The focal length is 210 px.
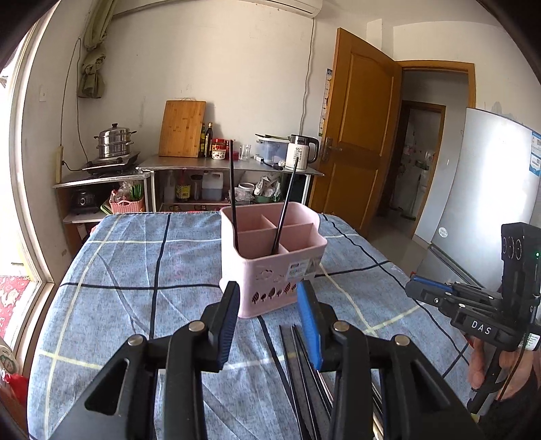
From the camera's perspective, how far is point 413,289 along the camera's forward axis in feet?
0.554

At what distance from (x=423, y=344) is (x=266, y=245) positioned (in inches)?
13.18

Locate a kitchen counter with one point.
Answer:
(211, 164)

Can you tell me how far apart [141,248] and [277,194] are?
4.460 ft

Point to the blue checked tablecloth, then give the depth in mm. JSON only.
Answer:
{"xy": [135, 270], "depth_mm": 327}

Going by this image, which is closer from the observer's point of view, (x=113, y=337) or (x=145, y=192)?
(x=113, y=337)

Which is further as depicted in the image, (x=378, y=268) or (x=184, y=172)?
(x=184, y=172)

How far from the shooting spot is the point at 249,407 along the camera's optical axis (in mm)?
170

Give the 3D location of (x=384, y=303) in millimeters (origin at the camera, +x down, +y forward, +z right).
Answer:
(137, 341, 228)

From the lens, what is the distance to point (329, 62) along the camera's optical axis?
135.0cm

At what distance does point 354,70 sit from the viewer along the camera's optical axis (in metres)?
1.117

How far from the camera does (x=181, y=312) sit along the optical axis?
10.88 inches

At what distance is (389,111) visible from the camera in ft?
4.501

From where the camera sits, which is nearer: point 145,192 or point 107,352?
point 107,352

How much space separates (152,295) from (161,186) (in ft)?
4.111

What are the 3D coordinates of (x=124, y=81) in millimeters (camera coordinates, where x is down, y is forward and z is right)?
(-1135, 960, -1072)

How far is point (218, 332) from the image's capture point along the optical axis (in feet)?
0.245

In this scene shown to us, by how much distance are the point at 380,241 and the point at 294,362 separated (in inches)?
95.65

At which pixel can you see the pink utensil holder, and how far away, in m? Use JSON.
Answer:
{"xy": [270, 260], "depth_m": 0.262}

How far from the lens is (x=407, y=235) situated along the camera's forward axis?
8.598ft
